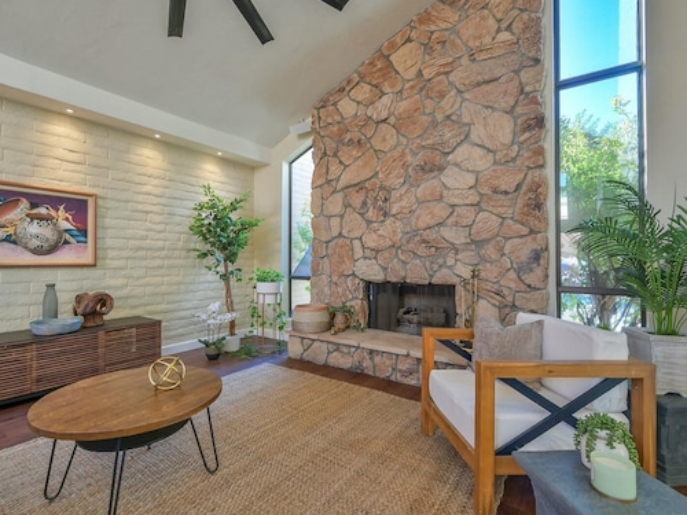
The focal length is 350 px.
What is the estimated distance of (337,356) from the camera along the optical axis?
372 cm

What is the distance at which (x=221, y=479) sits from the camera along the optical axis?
1.78m

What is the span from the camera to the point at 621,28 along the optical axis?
10.3ft

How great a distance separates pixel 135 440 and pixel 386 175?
3325mm

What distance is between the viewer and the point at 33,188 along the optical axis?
301 centimetres

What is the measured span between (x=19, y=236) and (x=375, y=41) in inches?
161

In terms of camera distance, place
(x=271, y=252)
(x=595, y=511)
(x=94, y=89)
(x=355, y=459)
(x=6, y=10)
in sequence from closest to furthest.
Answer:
(x=595, y=511), (x=355, y=459), (x=6, y=10), (x=94, y=89), (x=271, y=252)

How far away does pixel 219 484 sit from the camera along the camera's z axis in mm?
1754

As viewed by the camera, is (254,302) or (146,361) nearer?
(146,361)

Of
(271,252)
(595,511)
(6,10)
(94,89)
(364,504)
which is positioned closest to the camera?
(595,511)

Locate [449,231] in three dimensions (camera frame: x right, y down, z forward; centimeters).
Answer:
(105, -27, 358)

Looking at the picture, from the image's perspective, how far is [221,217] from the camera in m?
4.21

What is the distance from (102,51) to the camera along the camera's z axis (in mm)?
2931

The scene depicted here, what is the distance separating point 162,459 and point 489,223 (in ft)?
10.4

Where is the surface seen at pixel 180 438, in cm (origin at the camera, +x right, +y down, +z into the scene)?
(-105, 116, 217)

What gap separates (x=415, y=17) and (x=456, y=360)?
355cm

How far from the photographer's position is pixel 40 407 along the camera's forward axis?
1506 millimetres

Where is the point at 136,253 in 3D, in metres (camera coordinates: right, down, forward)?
(-2.38, -0.05, 3.84)

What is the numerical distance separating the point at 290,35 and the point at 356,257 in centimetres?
244

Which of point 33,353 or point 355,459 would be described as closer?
point 355,459

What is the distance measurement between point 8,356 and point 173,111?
2823mm

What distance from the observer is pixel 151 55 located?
315 centimetres

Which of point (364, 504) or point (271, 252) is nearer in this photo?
point (364, 504)
